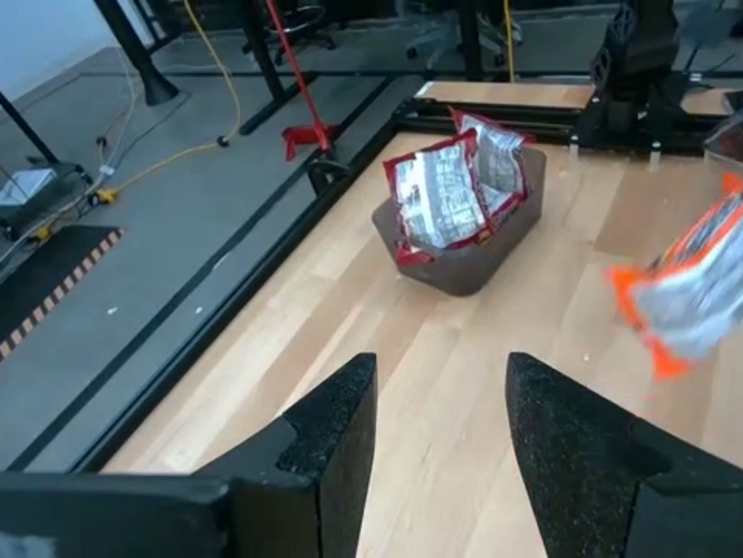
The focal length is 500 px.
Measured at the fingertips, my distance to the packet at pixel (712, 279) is 295 mm.
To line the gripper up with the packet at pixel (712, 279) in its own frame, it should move 199 mm to the right and 53 mm down.
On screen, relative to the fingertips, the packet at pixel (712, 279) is higher.
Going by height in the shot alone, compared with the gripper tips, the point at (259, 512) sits lower.
